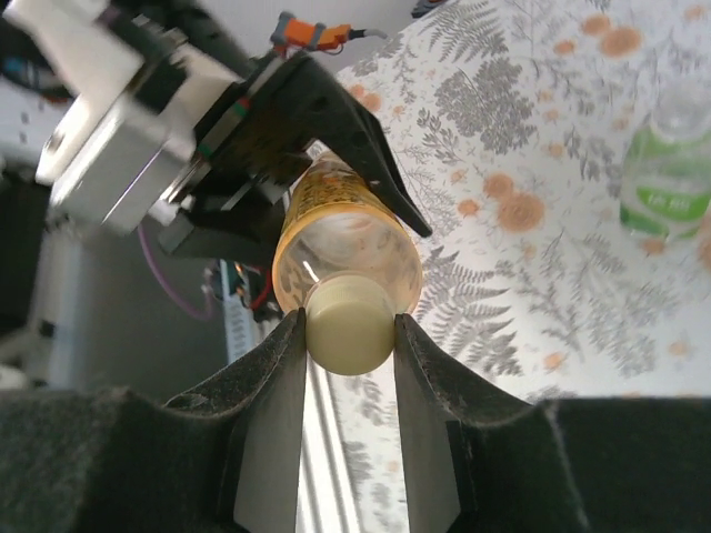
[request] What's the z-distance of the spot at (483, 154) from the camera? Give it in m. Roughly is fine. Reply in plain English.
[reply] The spot at (483, 154) sits 0.50 meters from the camera.
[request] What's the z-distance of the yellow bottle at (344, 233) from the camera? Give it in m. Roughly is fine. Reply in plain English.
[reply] The yellow bottle at (344, 233) sits 0.17 meters from the camera.
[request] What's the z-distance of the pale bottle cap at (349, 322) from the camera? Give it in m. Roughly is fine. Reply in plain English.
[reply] The pale bottle cap at (349, 322) sits 0.14 meters from the camera.
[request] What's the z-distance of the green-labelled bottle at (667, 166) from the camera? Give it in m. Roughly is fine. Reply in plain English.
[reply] The green-labelled bottle at (667, 166) sits 0.29 meters from the camera.
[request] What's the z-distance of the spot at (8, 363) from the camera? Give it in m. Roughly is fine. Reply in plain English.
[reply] The spot at (8, 363) sits 0.81 meters from the camera.
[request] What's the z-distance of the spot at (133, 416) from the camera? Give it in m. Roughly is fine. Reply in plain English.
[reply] The spot at (133, 416) sits 0.04 meters from the camera.
